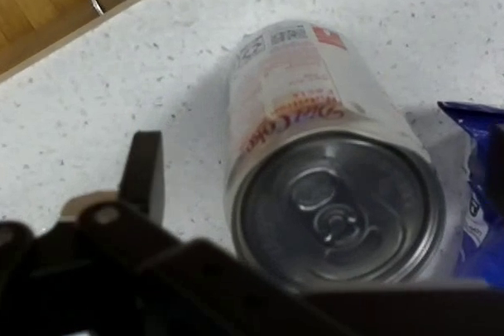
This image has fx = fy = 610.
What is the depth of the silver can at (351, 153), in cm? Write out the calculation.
Actual size ≈ 5.1 cm
Edge pixels: (229, 153), (427, 153)
Size in the image = 427 - 229 = 198 px
Depth = focal length * actual size / size in the image = 610 * 5.1 / 198 = 15.7 cm
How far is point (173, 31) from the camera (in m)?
0.241
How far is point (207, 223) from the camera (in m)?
0.270
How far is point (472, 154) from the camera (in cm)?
22.7
